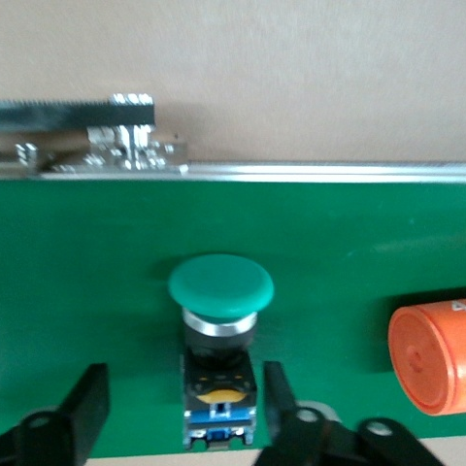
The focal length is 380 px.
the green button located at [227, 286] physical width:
1.6 inches
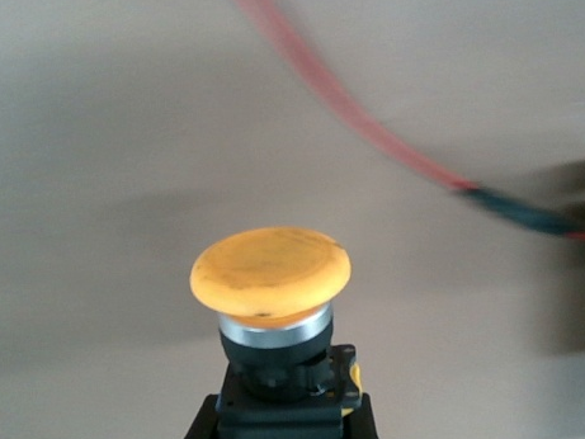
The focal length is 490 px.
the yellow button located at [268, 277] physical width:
1.5 inches
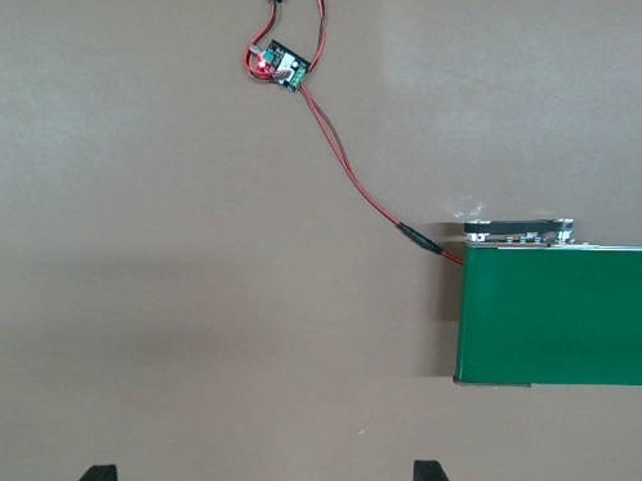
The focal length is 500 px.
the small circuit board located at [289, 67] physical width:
1.3 inches
